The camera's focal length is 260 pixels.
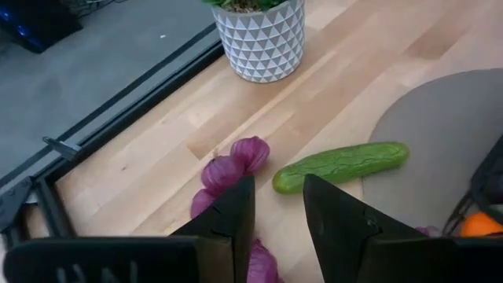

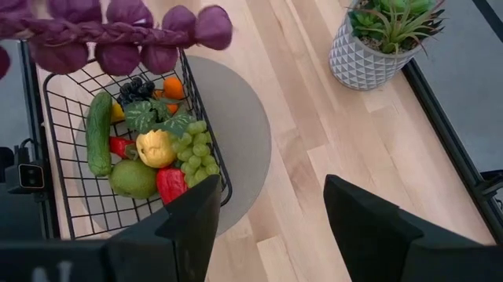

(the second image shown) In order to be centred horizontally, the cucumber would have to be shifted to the right.
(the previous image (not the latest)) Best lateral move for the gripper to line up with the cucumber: right.
